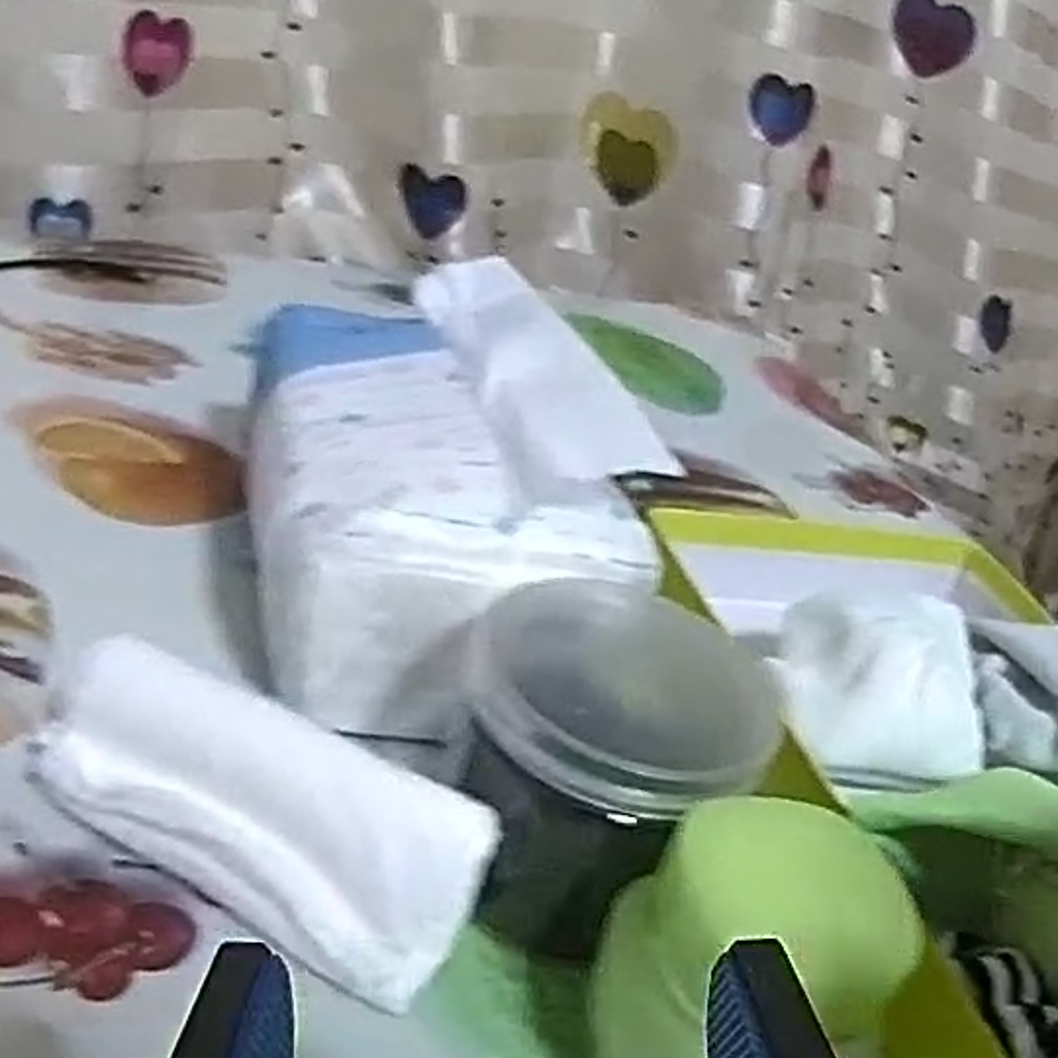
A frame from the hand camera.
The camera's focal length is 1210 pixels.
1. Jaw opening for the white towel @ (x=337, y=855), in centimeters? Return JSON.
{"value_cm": 4.3}
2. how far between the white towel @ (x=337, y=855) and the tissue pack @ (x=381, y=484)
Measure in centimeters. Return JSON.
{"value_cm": 9.1}
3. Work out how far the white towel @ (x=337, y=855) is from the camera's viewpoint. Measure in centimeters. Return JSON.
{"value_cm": 24.5}
